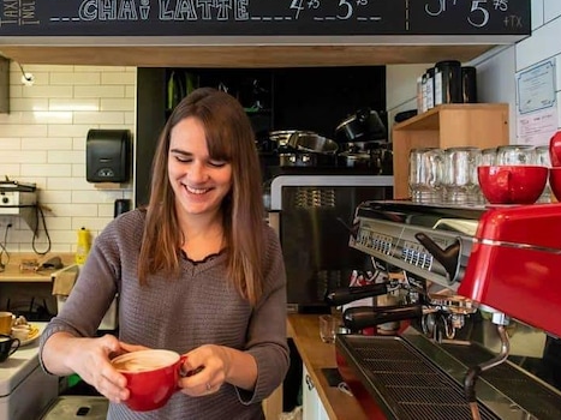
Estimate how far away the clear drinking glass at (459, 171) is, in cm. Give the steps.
Endpoints: (461, 146), (461, 203)
Real size ≈ 13.4 cm
Size in pixels = 203 - 146 = 57 px
Focal length ≈ 530 px
Depth = focal length · real size / size in pixels = 530 · 13.4 / 57 = 124.6 cm
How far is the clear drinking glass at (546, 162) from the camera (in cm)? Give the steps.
Endpoints: (542, 145), (545, 203)
Real size ≈ 12.2 cm
Size in pixels = √((545 - 542)² + (203 - 145)²) = 58 px
Depth = focal length · real size / size in pixels = 530 · 12.2 / 58 = 111.5 cm
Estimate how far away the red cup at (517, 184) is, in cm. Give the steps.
Endpoints: (478, 183), (547, 183)
Real size ≈ 11.4 cm
Size in pixels = 547 - 478 = 69 px
Depth = focal length · real size / size in pixels = 530 · 11.4 / 69 = 87.6 cm
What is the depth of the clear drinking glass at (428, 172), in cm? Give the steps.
Endpoints: (426, 147), (425, 202)
Real size ≈ 14.4 cm
Size in pixels = √((426 - 425)² + (202 - 147)²) = 55 px
Depth = focal length · real size / size in pixels = 530 · 14.4 / 55 = 138.8 cm
